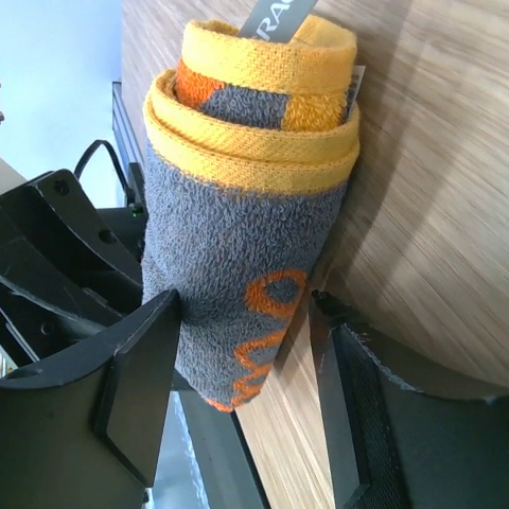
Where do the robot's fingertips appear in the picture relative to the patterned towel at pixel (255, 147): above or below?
below
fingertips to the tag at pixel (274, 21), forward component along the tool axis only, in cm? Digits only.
3.1
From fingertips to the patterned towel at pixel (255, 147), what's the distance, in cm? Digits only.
6.7
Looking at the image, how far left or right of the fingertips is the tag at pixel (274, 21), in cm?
0.9 to the right
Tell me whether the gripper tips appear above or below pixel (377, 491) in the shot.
above
